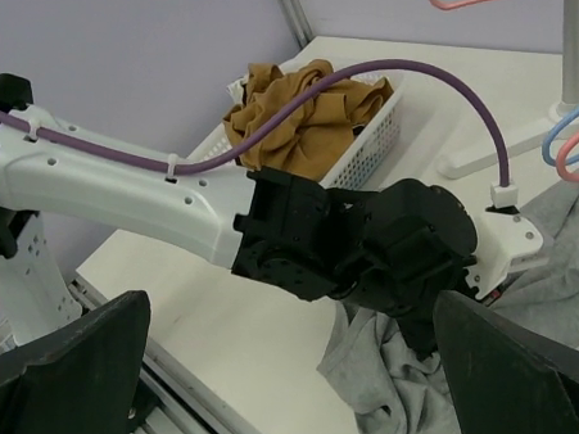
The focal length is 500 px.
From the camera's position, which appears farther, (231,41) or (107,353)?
(231,41)

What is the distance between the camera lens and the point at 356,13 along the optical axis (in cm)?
100.3

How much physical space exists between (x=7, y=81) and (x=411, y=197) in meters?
0.302

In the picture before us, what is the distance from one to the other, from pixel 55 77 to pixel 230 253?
2.011 feet

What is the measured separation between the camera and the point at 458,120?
0.766m

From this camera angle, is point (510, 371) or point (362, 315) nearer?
point (510, 371)

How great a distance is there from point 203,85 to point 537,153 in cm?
63.6

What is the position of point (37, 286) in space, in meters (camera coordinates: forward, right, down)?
(0.472, -0.237, 0.066)

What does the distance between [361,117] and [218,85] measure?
0.430 metres

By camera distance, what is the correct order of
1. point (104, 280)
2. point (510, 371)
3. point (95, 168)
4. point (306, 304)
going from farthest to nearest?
1. point (104, 280)
2. point (306, 304)
3. point (95, 168)
4. point (510, 371)

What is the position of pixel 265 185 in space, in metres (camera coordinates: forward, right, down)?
(0.382, -0.018, -0.023)

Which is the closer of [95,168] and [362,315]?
[95,168]

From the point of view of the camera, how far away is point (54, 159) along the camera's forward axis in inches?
13.96

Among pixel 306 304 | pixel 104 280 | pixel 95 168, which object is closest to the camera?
pixel 95 168

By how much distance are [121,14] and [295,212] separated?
26.08 inches

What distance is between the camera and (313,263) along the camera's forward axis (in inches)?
14.57

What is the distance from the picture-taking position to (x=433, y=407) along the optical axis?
1.582 feet

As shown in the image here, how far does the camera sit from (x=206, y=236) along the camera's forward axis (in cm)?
36.9

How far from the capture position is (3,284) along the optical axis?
1.478ft

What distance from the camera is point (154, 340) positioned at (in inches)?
27.70

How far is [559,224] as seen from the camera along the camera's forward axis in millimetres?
577

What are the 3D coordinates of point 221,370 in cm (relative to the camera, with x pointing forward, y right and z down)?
(62.8, -8.6, 19.3)

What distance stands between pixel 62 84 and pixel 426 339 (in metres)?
0.706
